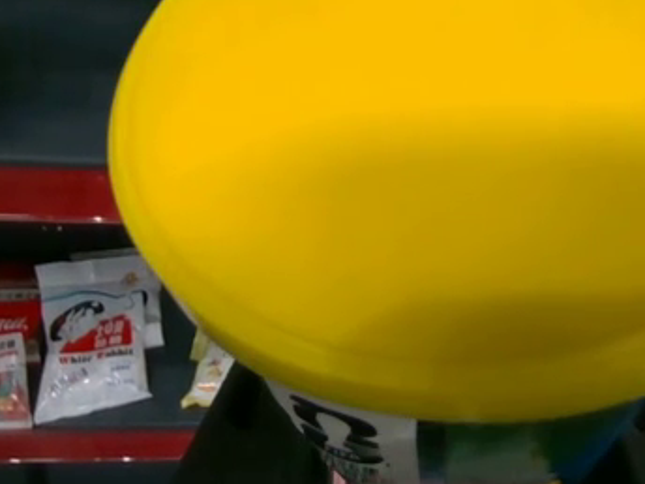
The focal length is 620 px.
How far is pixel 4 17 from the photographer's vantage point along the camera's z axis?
62.5 centimetres

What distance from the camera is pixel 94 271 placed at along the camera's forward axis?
0.840 metres

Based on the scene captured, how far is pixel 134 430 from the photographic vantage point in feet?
2.450

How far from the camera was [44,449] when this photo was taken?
0.760 meters

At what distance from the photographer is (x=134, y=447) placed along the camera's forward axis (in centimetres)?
75.8

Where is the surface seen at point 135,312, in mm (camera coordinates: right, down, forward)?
(-233, 91, 808)

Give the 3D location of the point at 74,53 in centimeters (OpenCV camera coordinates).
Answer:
(-21.4, -16.3, 57.3)

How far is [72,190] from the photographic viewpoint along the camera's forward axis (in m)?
0.458

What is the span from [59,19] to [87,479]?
2.530 ft

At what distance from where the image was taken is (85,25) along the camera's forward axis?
2.013ft

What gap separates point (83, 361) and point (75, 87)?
37.5 cm

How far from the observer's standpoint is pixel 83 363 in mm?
775

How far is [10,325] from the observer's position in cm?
79.6

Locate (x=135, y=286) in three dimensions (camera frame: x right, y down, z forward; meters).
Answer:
(-0.240, 0.060, 0.832)
